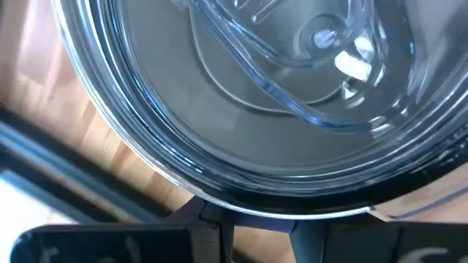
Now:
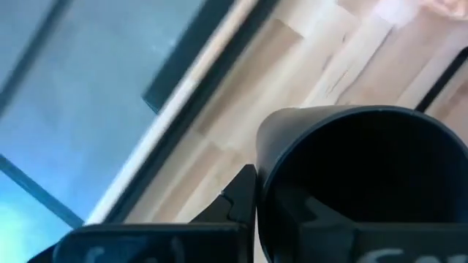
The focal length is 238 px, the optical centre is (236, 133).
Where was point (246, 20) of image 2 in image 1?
out of view
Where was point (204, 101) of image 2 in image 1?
out of view
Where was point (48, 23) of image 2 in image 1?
out of view
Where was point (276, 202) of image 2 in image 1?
on the gripper
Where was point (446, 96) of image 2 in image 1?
out of view
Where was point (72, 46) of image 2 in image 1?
out of view
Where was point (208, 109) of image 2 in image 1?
out of view
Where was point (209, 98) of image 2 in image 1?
out of view
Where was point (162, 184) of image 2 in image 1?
out of view
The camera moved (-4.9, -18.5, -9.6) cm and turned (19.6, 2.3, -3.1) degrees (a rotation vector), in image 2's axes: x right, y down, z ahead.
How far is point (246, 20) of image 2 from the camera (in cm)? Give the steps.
Same point in image 1: out of view, so can't triangulate
Depth: about 31.0 cm
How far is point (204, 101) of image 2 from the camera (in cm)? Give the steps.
Same point in image 1: out of view, so can't triangulate
Depth: about 32.7 cm
